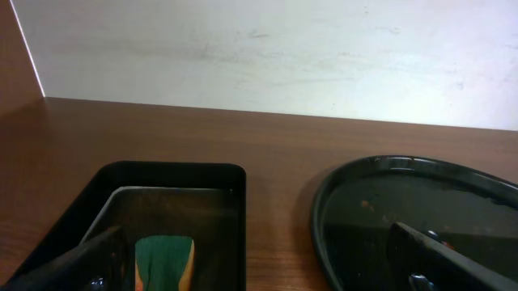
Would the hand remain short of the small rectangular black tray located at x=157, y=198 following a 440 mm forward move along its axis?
no
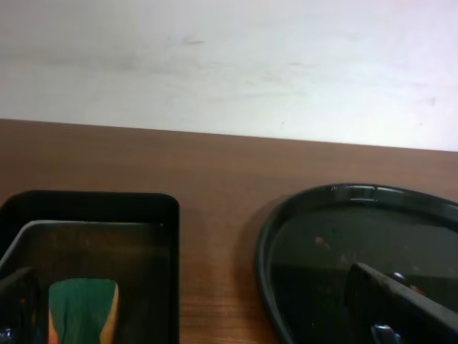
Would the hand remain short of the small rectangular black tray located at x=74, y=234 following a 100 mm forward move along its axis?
yes
